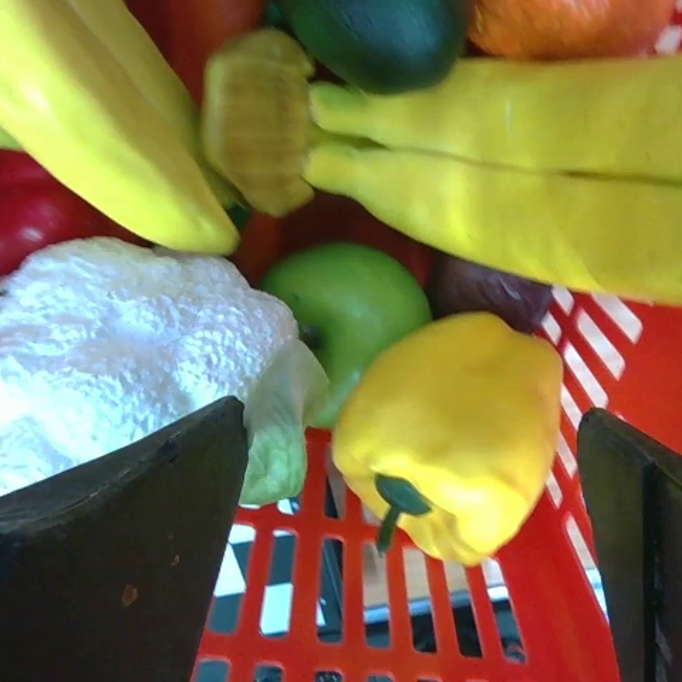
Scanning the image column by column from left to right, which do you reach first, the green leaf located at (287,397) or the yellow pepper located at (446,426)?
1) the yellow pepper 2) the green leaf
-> 2)
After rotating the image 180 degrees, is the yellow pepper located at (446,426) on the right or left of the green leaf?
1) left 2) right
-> 1)
